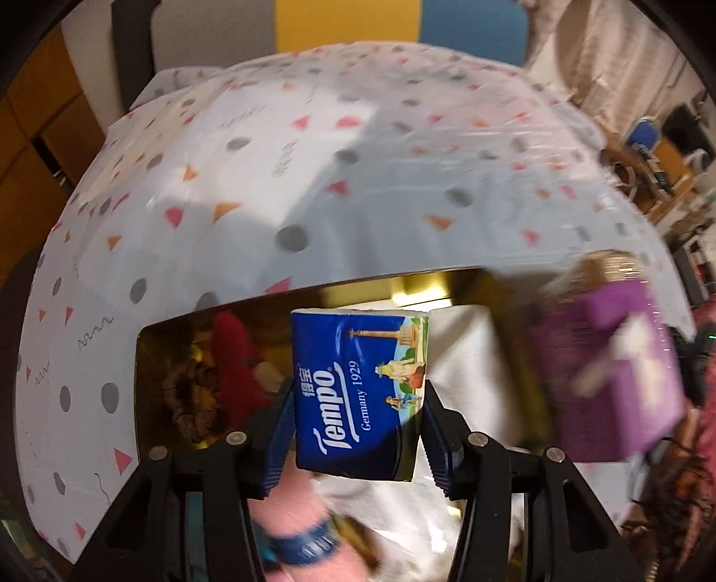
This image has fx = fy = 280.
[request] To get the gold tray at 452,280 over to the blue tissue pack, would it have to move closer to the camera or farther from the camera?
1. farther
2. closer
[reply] 2
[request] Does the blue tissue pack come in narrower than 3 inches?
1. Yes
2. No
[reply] 1
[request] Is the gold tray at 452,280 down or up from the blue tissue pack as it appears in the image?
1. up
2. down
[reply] 1
